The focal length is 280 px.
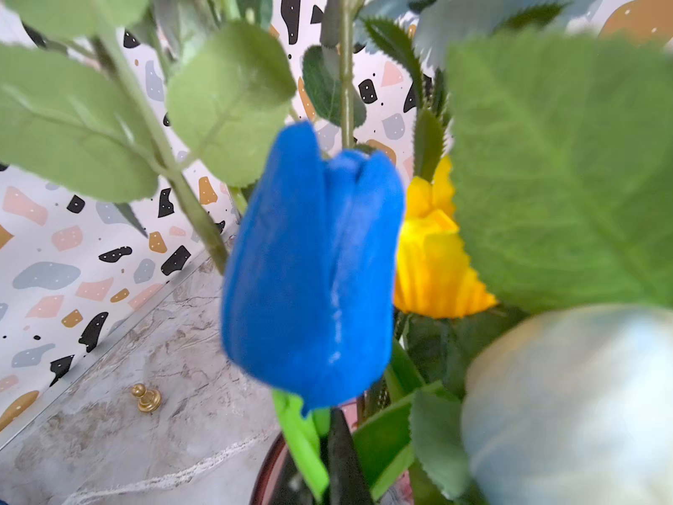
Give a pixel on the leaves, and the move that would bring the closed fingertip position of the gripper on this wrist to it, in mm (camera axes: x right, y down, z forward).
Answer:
(579, 174), offset (42, -65, -47)

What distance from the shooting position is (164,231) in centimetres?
45.4

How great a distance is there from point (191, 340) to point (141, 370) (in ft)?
0.21

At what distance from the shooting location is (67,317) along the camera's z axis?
351mm

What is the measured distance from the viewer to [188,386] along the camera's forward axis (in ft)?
1.10

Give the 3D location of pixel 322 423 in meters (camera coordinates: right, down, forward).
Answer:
(-0.004, 0.046, 0.080)

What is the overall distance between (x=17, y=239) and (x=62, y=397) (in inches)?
7.17

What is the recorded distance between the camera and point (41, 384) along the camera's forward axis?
33.7cm

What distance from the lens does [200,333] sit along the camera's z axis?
38.7 centimetres

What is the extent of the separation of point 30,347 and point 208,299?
0.21 metres

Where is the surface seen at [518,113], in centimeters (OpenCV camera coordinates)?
(2.9, -2.0, 4.7)

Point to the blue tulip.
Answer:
(310, 270)

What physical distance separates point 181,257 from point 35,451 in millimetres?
291

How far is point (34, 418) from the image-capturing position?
305mm

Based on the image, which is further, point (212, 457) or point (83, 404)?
point (83, 404)

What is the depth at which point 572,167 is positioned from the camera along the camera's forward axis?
0.05 m

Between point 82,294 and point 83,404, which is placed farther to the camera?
point 82,294

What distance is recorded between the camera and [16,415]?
1.034ft

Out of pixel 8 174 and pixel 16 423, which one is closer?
pixel 8 174
